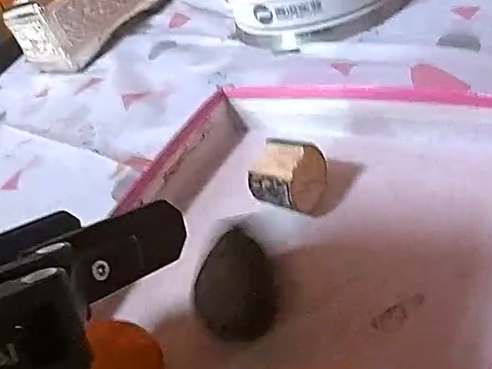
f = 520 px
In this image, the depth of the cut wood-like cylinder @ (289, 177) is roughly 8.9 in.
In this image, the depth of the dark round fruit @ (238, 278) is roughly 7.9 in.
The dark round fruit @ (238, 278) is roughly 1.5 in across.
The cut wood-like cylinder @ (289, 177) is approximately 1.4 in in width.
